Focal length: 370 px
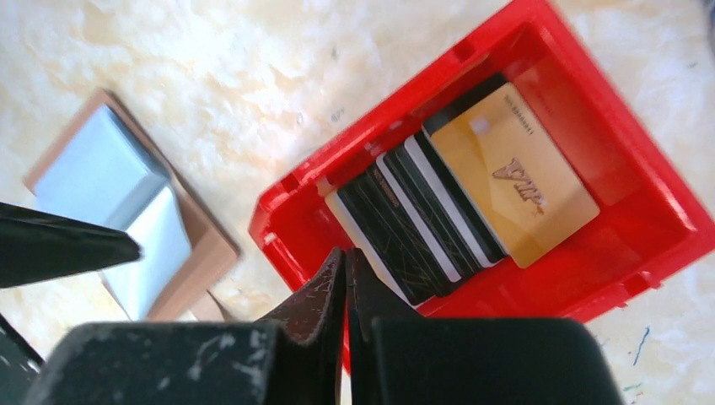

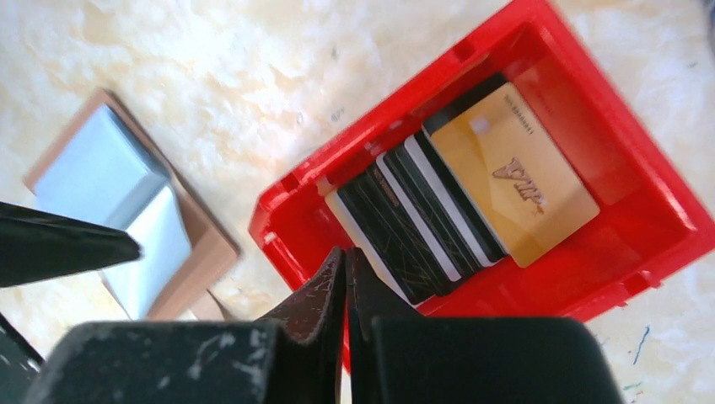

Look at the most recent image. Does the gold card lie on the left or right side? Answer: right
